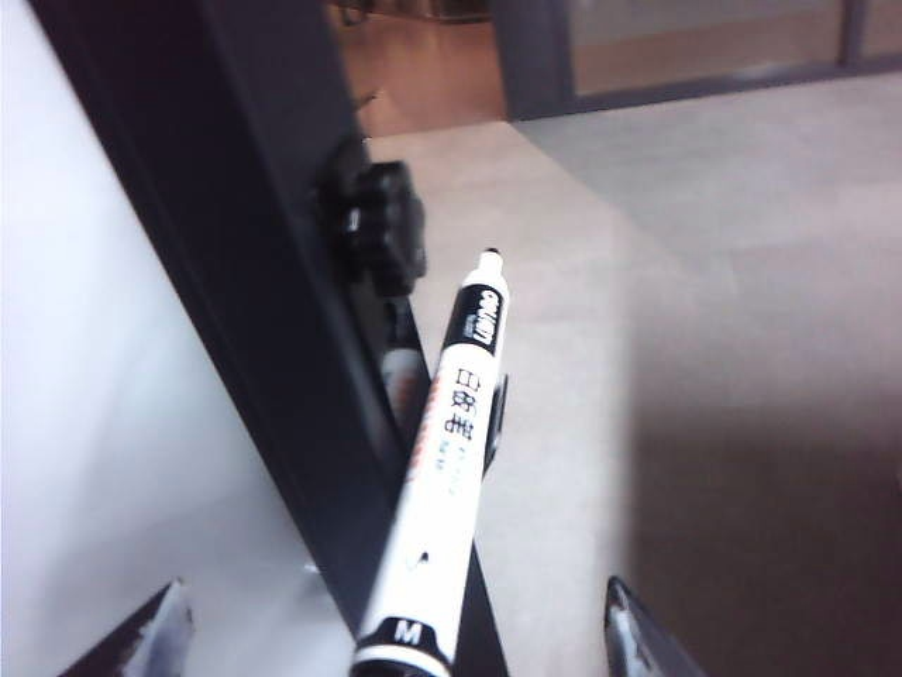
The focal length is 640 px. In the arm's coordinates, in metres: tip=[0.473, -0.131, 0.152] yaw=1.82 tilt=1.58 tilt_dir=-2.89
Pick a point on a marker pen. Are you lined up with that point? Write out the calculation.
Marker pen: at (448, 452)
Going straight down, the gripper lands at: (412, 624)
Gap right in the image ≈ 0.005 m
Gap up in the image ≈ 0.036 m
Image right, in the arm's axes = (cos(yaw), sin(yaw)) = (cos(1.82), sin(1.82)) = (-0.247, 0.969)
Image up, in the arm's axes = (-sin(yaw), cos(yaw)) = (-0.969, -0.247)
Move = gap right · image right + gap up · image up = 0.005 · (-0.247, 0.969) + 0.036 · (-0.969, -0.247) = (-0.036, -0.004) m
New position = tip + move = (0.473, -0.131) + (-0.036, -0.004) = (0.437, -0.135) m
Distance to move = √((-0.036)² + (-0.004)²) = 0.036 m
Lined up (within 0.02 m)? 0.036 ≥ 0.02, so no
